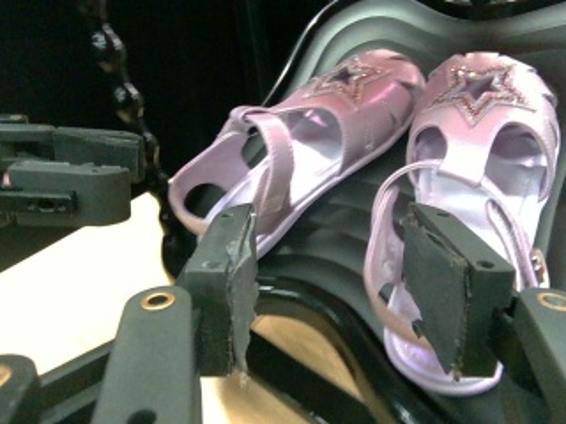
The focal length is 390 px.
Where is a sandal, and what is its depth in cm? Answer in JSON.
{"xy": [344, 117], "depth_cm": 21.5}
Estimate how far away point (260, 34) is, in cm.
131.0
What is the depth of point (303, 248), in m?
0.230
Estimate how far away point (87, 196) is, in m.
0.143
